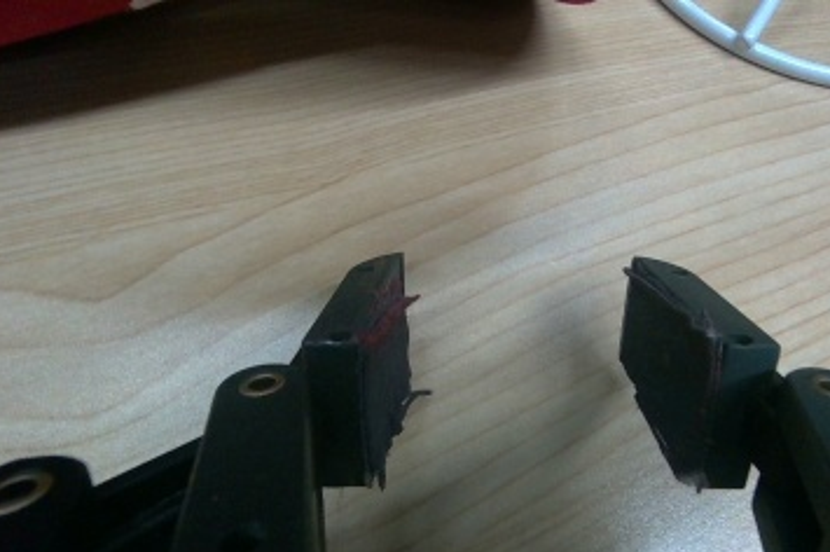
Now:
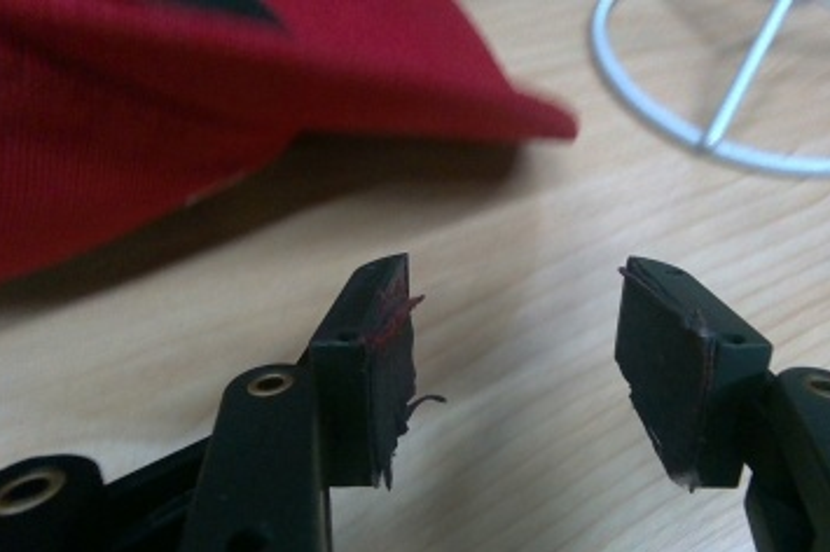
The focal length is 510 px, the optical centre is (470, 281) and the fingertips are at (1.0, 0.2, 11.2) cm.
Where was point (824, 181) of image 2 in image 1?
out of view
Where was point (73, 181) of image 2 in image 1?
out of view
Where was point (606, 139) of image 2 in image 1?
[635, 25]
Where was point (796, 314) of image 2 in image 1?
out of view
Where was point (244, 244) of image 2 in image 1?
[208, 89]
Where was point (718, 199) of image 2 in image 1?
[751, 101]
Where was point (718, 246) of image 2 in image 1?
[749, 148]
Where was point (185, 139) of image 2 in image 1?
out of view
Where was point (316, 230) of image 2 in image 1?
[296, 83]
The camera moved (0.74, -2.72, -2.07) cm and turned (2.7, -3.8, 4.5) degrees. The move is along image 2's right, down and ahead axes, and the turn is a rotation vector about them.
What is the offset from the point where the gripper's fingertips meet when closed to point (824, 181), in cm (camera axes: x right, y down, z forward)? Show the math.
Same point in image 1: out of view, so can't triangulate
Estimated depth ≈ 17.8 cm
Right of the camera = (x − centre x) × depth ÷ focal length = (824 − 470) × 17.8 ÷ 510 = 12.4 cm
Down from the camera = (y − centre y) × depth ÷ focal length = (181 − 281) × 17.8 ÷ 510 = -3.5 cm
Offset = (right, down, depth) − fingertips = (12.4, -3.5, 17.8) − (1.0, 0.2, 11.2) = (11.4, -3.7, 6.6) cm
Would closing now pinch that exact spot? no
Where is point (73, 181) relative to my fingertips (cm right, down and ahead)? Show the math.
Same point in image 1: out of view, so can't triangulate
Estimated depth ≈ 12.8 cm
Right of the camera = (x − centre x) × depth ÷ focal length = (73 − 470) × 12.8 ÷ 510 = -10.0 cm
Down from the camera = (y − centre y) × depth ÷ focal length = (181 − 281) × 12.8 ÷ 510 = -2.5 cm
Offset = (right, down, depth) − fingertips = (-10.0, -2.5, 12.8) − (1.0, 0.2, 11.2) = (-11.0, -2.7, 1.6) cm
Would closing now pinch that exact spot? no
